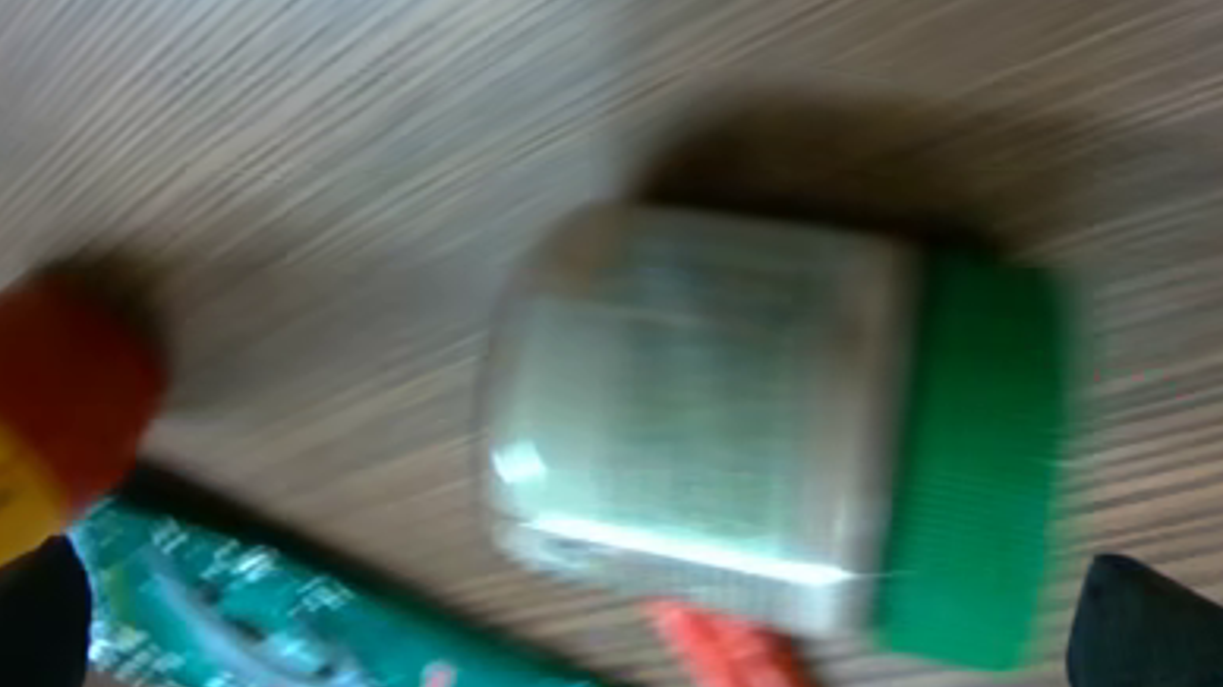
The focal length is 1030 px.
The longer of the green-lidded jar and the green lid in real life is the green-lidded jar.
In this photo, the way the green lid must go, left or right, to reach the green-lidded jar is left.
